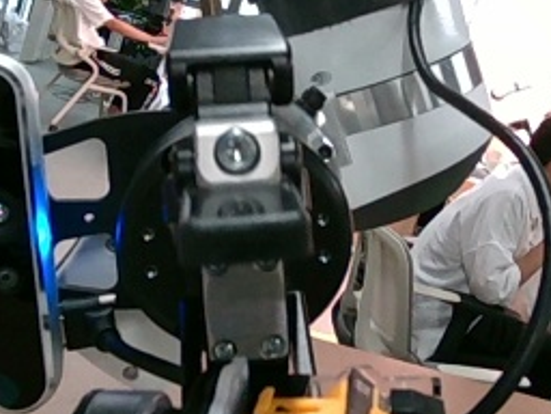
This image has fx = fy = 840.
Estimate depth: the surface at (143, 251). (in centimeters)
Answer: I'd estimate 23 cm.
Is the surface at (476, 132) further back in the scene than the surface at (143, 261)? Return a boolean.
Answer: true
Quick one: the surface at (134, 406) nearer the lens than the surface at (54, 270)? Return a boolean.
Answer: true
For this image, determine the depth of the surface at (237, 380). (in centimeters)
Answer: Approximately 16 cm.
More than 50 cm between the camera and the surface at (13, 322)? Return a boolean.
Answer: false
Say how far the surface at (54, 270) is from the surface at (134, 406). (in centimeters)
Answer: It's about 9 cm.
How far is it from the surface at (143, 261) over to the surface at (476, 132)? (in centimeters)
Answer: approx 22 cm
